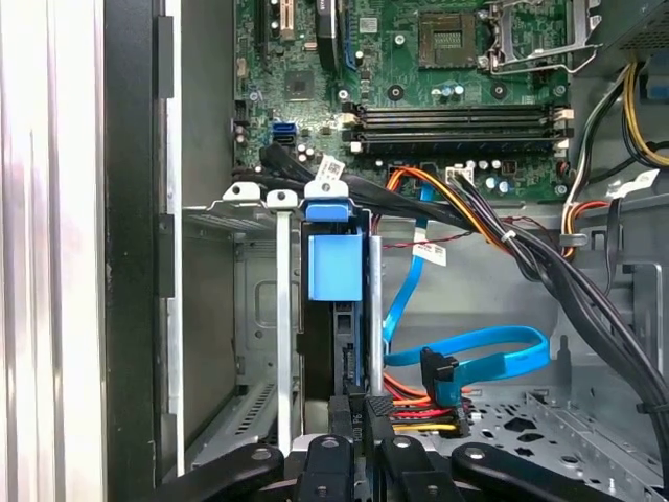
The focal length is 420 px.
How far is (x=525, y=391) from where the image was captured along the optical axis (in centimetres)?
31.4

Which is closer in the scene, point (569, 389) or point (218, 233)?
point (218, 233)

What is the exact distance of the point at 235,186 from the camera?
16.7cm

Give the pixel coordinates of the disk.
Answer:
[346, 335]

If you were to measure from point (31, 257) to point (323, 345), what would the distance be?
11.67 inches

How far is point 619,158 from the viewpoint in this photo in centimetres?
30.4

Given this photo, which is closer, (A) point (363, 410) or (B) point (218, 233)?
(A) point (363, 410)

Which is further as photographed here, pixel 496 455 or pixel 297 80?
pixel 297 80

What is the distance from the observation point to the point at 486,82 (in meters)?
0.300

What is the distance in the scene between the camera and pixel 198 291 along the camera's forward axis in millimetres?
234

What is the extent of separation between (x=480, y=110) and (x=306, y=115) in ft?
0.409

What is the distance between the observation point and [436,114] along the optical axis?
0.295 metres

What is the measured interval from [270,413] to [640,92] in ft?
1.133

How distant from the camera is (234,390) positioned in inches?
11.84

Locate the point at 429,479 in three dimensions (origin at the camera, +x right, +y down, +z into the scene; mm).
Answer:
(22, 50, 92)

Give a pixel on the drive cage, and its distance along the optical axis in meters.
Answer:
[260,315], 0.321 meters

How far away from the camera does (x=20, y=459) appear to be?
336mm

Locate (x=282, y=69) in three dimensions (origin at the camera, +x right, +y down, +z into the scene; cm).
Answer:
(-3.7, -13.9, 30.8)

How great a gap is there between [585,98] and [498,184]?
0.098 metres
